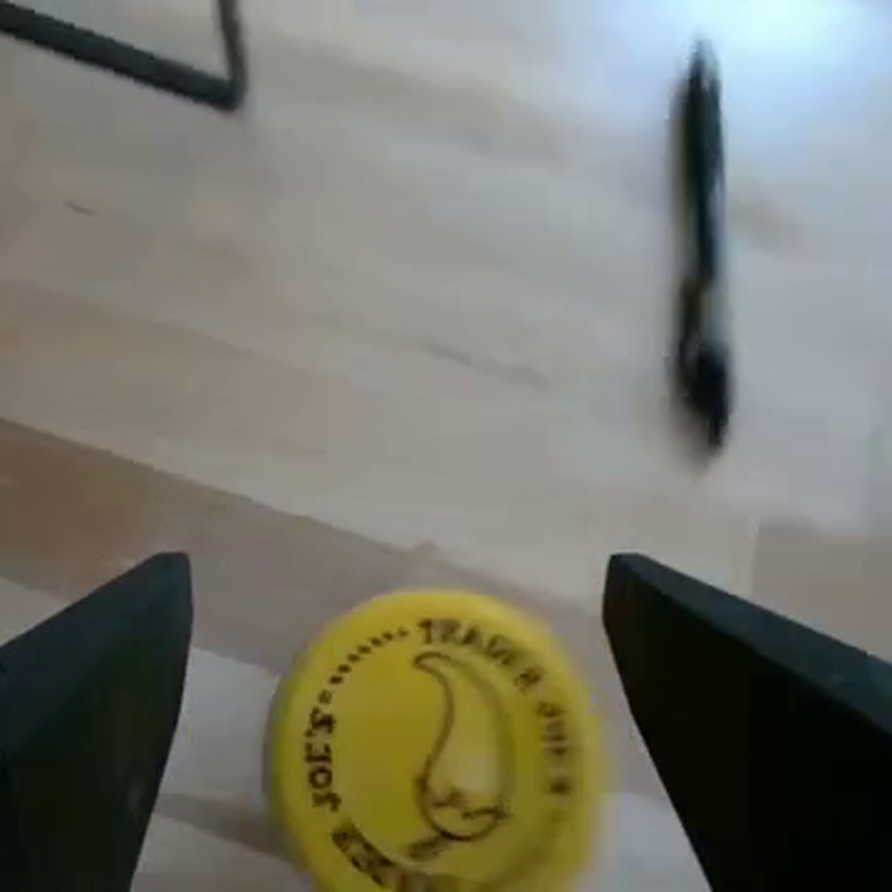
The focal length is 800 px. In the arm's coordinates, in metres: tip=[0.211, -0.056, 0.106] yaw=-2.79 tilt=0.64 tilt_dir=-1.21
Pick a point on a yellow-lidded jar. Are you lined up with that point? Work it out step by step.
Yellow-lidded jar: pixel (437, 759)
Going straight down, the gripper lands at: (399, 594)
Gap right in the image: about 0.004 m
Gap up in the image: about -0.023 m
Image right, in the arm's axes = (cos(yaw), sin(yaw)) = (cos(-2.79), sin(-2.79)) = (-0.939, -0.344)
Image up, in the arm's axes = (-sin(yaw), cos(yaw)) = (0.344, -0.939)
Move = gap right * image right + gap up * image up = 0.004 * (-0.939, -0.344) + (-0.023) * (0.344, -0.939) = (-0.012, 0.020) m
Target = tip + move = (0.211, -0.056) + (-0.012, 0.020) = (0.199, -0.036) m
Distance to move = sqrt((-0.012)^2 + 0.020^2) = 0.023 m
Lined up (within 0.02 m)? 0.023 >= 0.02, so no
